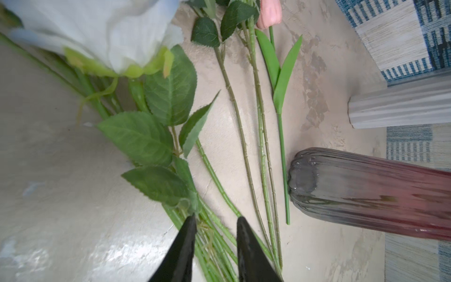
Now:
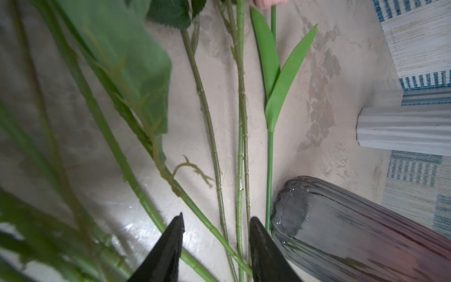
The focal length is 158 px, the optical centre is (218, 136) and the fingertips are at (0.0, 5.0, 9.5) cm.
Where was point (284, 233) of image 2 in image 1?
[302, 192]
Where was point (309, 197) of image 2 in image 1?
[317, 163]
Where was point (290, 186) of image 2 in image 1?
[301, 155]
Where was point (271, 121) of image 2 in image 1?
[278, 106]
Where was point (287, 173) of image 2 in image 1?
[295, 148]
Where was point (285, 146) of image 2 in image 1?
[291, 127]
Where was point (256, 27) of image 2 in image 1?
[260, 41]
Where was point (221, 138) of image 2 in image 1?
[245, 119]
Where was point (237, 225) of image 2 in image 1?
[263, 185]
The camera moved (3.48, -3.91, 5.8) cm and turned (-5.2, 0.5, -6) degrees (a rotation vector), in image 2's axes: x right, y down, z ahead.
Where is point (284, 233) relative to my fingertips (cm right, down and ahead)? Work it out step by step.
Same point in image 1: (302, 192)
Lens distortion: small
With the camera's turn undone = (302, 192) rotated by (5.2, -0.5, 6) degrees = (292, 184)
Parallax in y = 184 − 233 = -49 px
Pixels from centre = 184 − 136 = 48 px
Depth = (focal length × move down − pixels from centre × move ahead) ÷ parallax = (158 × (-3.91) − 48 × 5.8) ÷ (-49) = (-617.78 − 278.4) ÷ (-49) = -896.18 ÷ (-49) = 18.3 cm
Right of the camera ≈ 7.7 cm
Down from the camera ≈ 10.5 cm
Offset = (right, down, depth) − fingertips = (7.7, 10.5, 18.3) − (0.0, 5.0, 9.5) = (7.7, 5.5, 8.8) cm
Between the fingers? no
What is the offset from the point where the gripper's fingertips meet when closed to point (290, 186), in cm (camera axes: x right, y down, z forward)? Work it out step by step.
Same point in image 1: (301, 155)
Lens distortion: small
With the camera's turn undone = (301, 155) rotated by (5.2, -0.5, 6) degrees = (297, 149)
Parallax in y = 149 − 186 = -37 px
Pixels from centre = 149 − 136 = 13 px
Depth = (focal length × move down − pixels from centre × move ahead) ÷ parallax = (158 × (-3.91) − 13 × 5.8) ÷ (-37) = (-617.78 − 75.4) ÷ (-37) = -693.18 ÷ (-37) = 18.7 cm
Right of the camera ≈ 8.6 cm
Down from the camera ≈ 5.5 cm
Offset = (right, down, depth) − fingertips = (8.6, 5.5, 18.7) − (0.0, 5.0, 9.5) = (8.6, 0.5, 9.2) cm
Between the fingers? no
